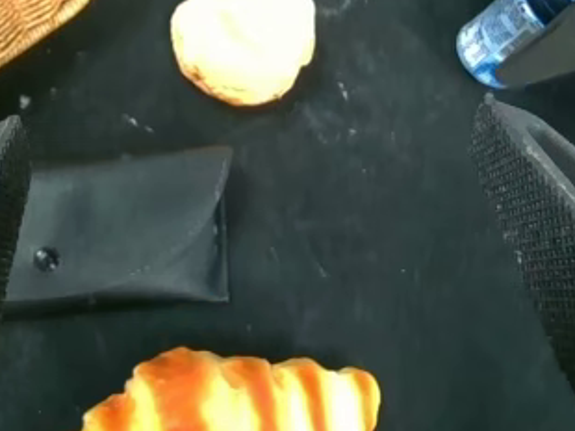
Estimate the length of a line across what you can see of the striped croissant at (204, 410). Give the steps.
Physical size ≈ 12.3 cm
Edge pixels: (88, 413), (378, 407)
Size in the image = √((378 − 88)² + (413 − 407)²) = 290 px
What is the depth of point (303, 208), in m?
0.313
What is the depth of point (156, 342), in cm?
27.2
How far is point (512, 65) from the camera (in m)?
0.319
